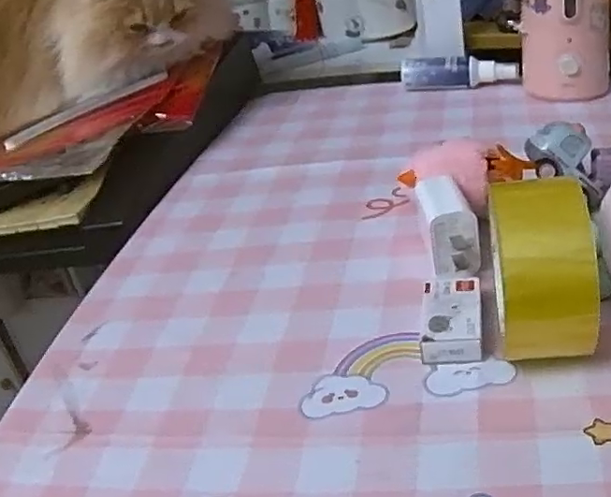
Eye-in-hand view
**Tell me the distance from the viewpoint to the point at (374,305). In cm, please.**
39 centimetres

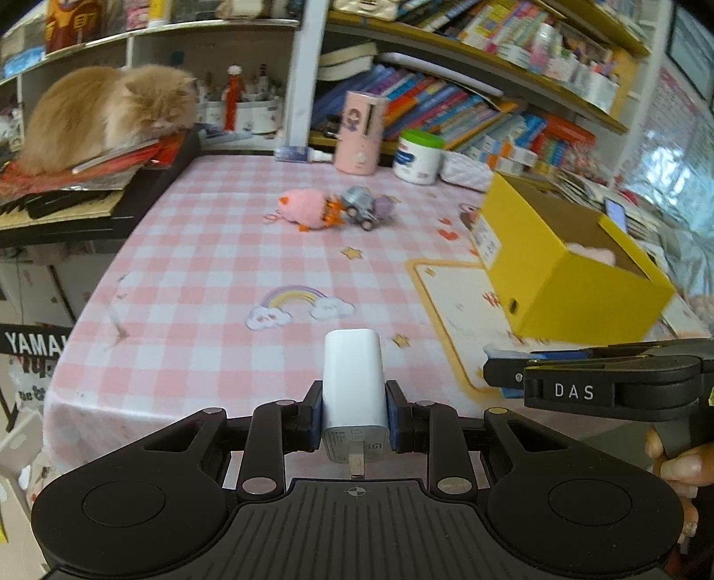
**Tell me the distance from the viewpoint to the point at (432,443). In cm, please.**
8 centimetres

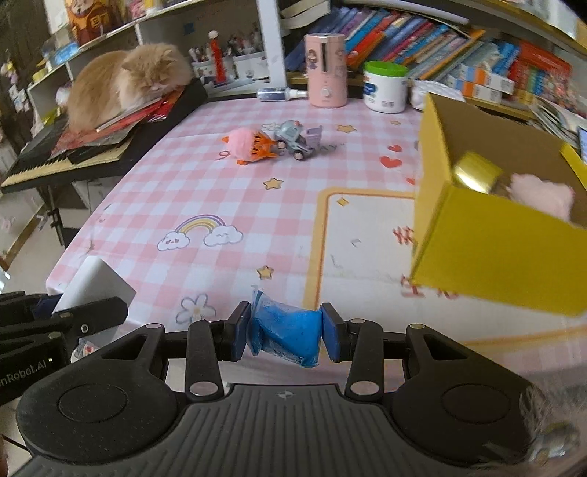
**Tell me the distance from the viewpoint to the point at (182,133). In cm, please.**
52 centimetres

